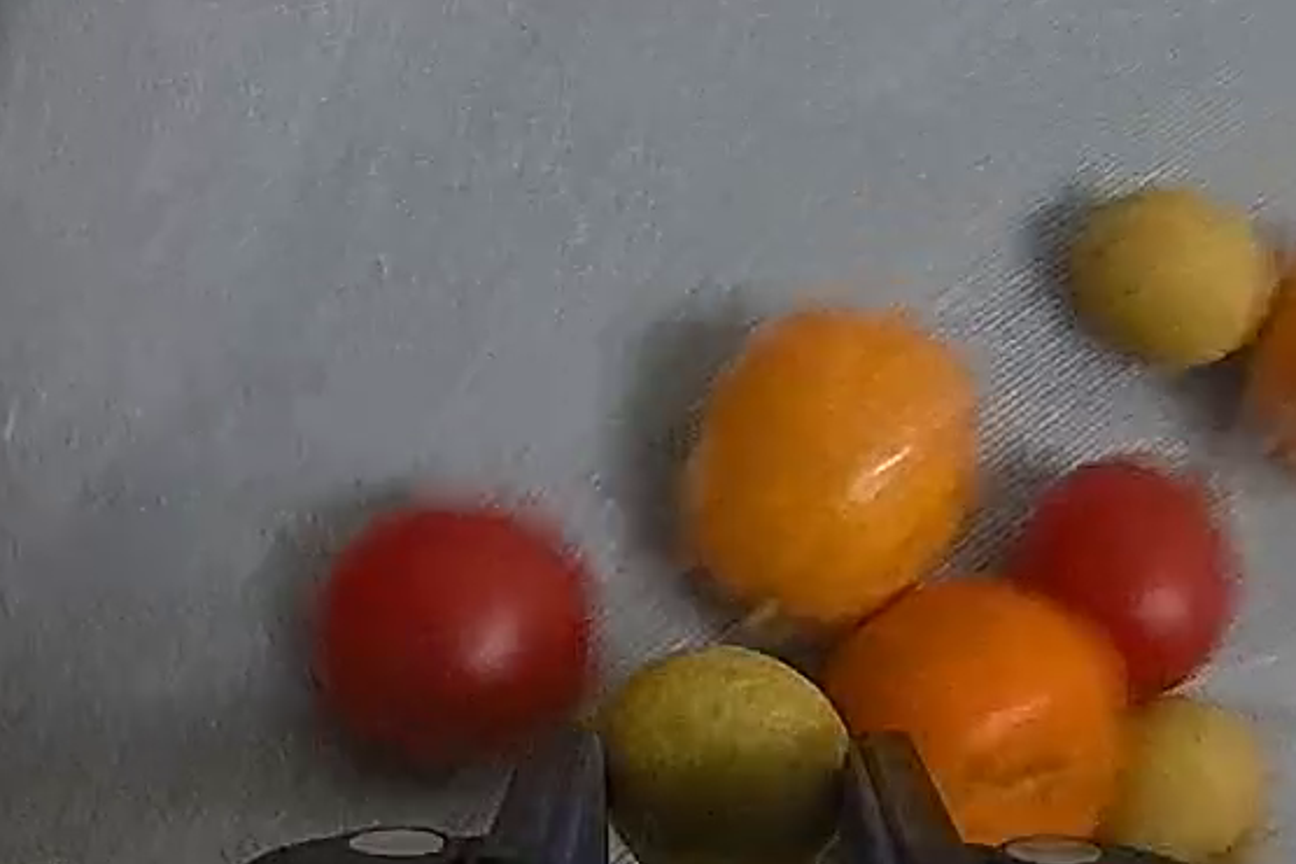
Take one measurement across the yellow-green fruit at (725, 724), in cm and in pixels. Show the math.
Physical size ≈ 1.9 cm
Endpoints: (699, 862), (740, 647)
Apparent size = √((740 - 699)² + (862 - 647)²) = 219 px
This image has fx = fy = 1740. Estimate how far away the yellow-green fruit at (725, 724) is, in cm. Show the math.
Depth = focal length × physical size / apparent size = 1740 × 1.9 / 219 = 15.1 cm
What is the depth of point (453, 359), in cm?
22.3
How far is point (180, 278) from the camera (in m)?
0.21
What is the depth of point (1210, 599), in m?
0.22
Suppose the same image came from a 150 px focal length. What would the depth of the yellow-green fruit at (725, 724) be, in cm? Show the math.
Depth = focal length × physical size / apparent size = 150 × 1.9 / 219 = 1.3 cm
